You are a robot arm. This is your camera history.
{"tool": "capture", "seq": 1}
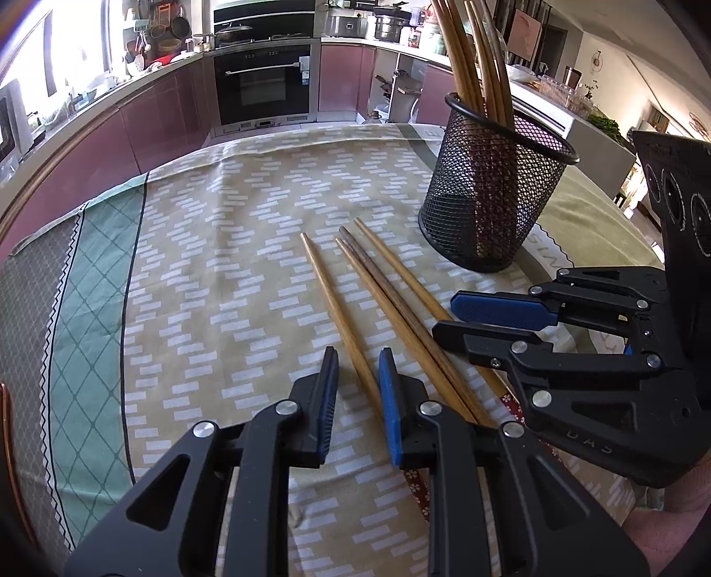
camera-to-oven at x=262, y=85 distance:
1611 mm
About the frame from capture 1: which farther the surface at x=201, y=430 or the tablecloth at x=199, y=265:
The tablecloth at x=199, y=265
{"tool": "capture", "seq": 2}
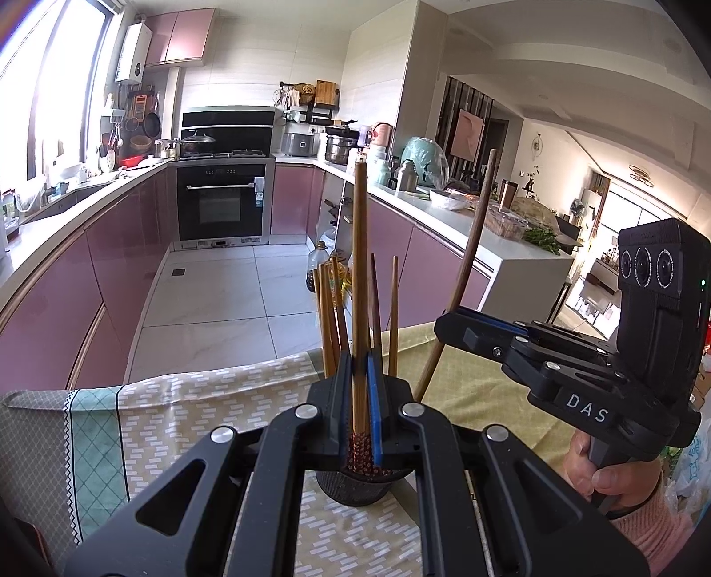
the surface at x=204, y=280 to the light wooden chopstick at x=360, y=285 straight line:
1946 mm
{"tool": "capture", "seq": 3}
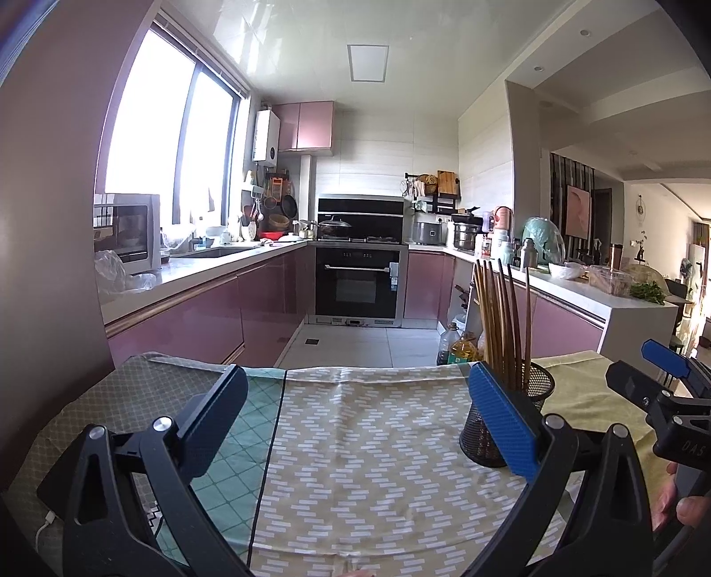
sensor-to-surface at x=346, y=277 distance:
2476 mm
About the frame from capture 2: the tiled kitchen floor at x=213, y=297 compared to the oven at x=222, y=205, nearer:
The tiled kitchen floor
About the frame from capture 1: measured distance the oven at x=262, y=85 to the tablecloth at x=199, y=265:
2237 mm
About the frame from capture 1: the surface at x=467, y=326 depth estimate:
122 mm
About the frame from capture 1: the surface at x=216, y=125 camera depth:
1742 mm
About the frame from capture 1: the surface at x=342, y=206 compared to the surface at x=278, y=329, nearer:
The surface at x=278, y=329
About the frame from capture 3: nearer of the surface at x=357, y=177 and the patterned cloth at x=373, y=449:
The patterned cloth at x=373, y=449
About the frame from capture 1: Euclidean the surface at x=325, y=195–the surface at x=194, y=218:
104 mm
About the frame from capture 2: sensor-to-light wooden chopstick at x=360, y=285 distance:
117 mm
